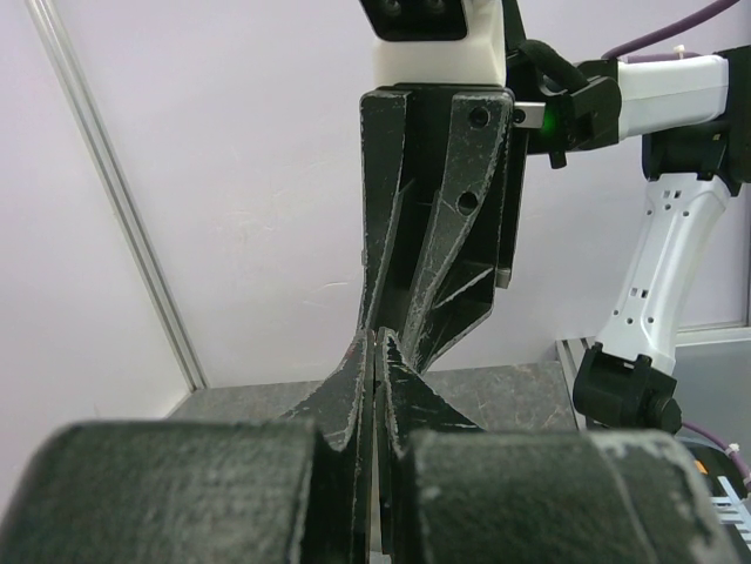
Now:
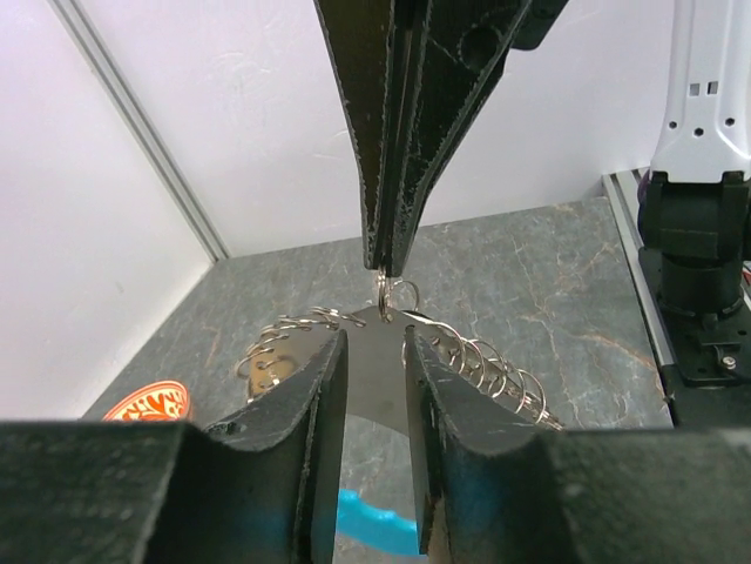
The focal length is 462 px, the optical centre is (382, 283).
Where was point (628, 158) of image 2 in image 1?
[578, 328]
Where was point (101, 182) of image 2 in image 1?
[101, 310]
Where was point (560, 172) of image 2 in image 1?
[519, 335]
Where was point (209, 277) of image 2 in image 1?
[185, 406]
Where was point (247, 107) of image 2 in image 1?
[247, 256]
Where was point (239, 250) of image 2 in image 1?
[219, 382]
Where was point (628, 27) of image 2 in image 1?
[570, 227]
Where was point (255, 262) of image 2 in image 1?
[233, 395]
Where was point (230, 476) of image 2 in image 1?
on the gripper
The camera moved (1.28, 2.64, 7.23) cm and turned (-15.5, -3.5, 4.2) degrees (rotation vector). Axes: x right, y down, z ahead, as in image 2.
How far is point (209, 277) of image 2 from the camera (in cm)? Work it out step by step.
In image 1: (185, 406)
Lens distortion: small
Corrected for the turn = (185, 406) rotated by (15.5, 3.5, -4.2) degrees = (229, 289)
Disparity in x = 229 − 209 = 20 px
Pixels from centre = 229 − 382 = -153 px
Depth = (focal length × move right − pixels from centre × move ahead) ÷ disparity = (462 × 1.28 − (-153) × 7.23) ÷ 20 = (591.36 − (-1106.19)) ÷ 20 = 1697.55 ÷ 20 = 84.9 cm
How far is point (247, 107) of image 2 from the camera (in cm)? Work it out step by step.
In image 1: (247, 256)
Lens distortion: small
Corrected for the turn = (247, 256) rotated by (15.5, 3.5, -4.2) degrees = (265, 137)
Disparity in y = 137 − 107 = 30 px
Pixels from centre = 137 − 283 = -146 px
Depth = (focal length × move down − pixels from centre × move ahead) ÷ disparity = (462 × 2.64 − (-146) × 7.23) ÷ 30 = (1219.68 − (-1055.58)) ÷ 30 = 2275.26 ÷ 30 = 75.8 cm
